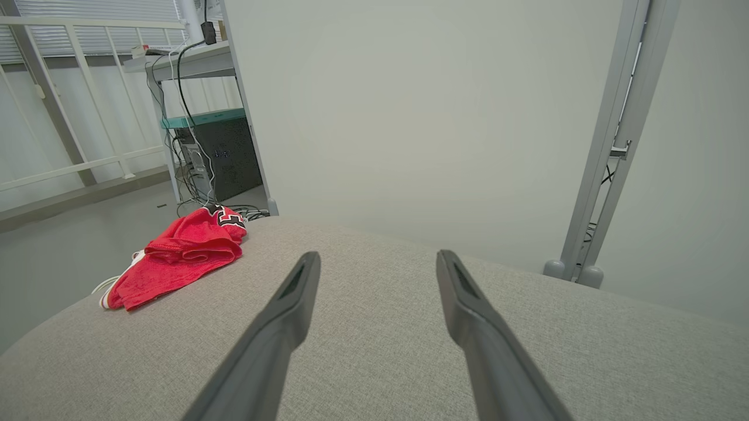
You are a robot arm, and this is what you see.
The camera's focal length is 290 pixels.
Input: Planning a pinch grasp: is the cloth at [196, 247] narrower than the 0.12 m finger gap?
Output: yes
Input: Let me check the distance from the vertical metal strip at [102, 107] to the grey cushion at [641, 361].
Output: 2.993 m
